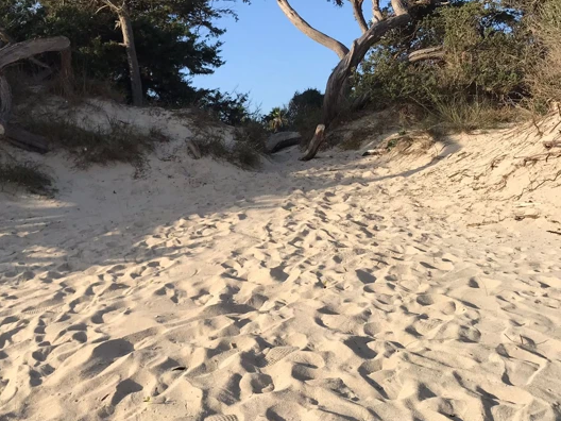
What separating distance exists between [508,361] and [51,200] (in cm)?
623

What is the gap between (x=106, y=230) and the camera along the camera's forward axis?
254 inches

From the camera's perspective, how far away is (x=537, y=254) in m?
5.38

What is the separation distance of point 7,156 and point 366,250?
5715 mm

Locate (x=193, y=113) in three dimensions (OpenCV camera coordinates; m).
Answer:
(-1.72, -1.93, 10.51)

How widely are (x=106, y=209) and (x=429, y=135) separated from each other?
5.77 m

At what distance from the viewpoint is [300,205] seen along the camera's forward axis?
24.6 ft

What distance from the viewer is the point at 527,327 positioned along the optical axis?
3.64 metres

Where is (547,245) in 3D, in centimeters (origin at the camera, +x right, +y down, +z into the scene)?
(267, 34, 572)

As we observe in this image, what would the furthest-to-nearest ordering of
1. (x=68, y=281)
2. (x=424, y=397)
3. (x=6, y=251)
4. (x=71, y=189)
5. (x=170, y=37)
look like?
1. (x=170, y=37)
2. (x=71, y=189)
3. (x=6, y=251)
4. (x=68, y=281)
5. (x=424, y=397)

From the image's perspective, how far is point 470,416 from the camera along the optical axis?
265 centimetres

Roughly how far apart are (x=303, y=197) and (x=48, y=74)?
6.18 m

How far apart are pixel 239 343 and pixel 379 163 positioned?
7.01 meters

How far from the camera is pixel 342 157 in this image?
10.5 meters

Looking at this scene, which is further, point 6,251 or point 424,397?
point 6,251

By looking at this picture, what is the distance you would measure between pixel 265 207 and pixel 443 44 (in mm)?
6181

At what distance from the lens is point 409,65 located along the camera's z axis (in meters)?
11.4

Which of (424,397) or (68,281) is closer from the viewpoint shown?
(424,397)

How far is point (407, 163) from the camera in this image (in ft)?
31.7

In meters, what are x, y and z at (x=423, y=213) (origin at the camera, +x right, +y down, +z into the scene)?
(1.85, 0.03, 7.25)

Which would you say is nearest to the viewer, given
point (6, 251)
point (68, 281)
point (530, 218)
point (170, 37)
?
point (68, 281)

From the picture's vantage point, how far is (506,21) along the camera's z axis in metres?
11.3

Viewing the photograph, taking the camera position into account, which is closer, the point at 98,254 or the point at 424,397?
the point at 424,397
